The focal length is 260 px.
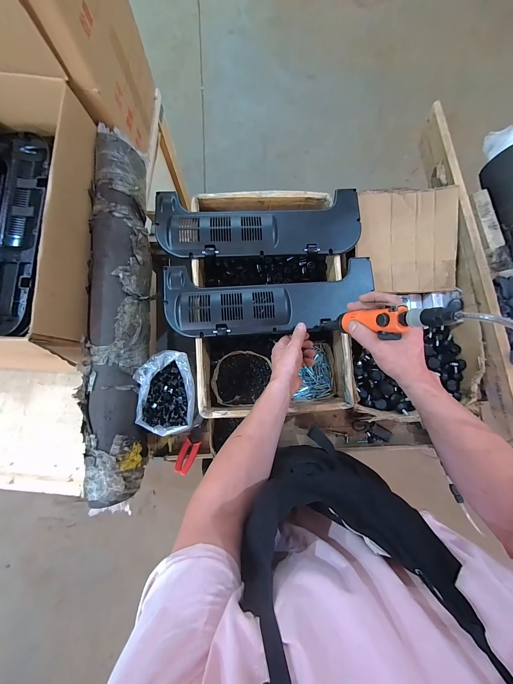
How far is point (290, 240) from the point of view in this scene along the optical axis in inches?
23.81

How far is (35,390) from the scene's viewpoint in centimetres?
72.5

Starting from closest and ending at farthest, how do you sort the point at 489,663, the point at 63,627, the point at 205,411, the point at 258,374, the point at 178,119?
the point at 489,663, the point at 205,411, the point at 258,374, the point at 63,627, the point at 178,119

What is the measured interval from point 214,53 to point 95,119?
168.7 cm

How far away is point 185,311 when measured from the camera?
56.7 cm

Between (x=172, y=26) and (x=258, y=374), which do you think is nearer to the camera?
(x=258, y=374)

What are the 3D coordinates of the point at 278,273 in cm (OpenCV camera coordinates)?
(5.9, -18.4, 70.8)

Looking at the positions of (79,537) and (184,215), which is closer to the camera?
(184,215)

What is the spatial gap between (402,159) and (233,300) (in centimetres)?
182.2

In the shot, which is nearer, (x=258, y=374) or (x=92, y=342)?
(x=92, y=342)

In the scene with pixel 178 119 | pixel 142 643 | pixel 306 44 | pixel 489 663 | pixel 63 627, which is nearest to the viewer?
pixel 489 663

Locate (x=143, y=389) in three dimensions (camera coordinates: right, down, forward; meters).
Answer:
(-0.245, 0.103, 0.565)

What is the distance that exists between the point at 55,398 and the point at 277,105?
206.7cm

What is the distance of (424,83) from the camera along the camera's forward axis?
1.570 m

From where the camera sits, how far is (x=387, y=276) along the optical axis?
2.216ft

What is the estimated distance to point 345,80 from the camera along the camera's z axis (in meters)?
1.633

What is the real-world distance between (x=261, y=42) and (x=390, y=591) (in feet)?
9.136

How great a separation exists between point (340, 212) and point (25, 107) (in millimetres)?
808

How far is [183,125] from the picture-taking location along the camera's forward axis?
4.941 feet

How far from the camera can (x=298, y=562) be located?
26.5 cm

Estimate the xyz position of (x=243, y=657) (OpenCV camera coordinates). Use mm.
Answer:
(-9, 227, 189)

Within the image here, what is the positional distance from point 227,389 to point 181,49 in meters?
2.100

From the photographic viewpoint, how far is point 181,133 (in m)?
1.503
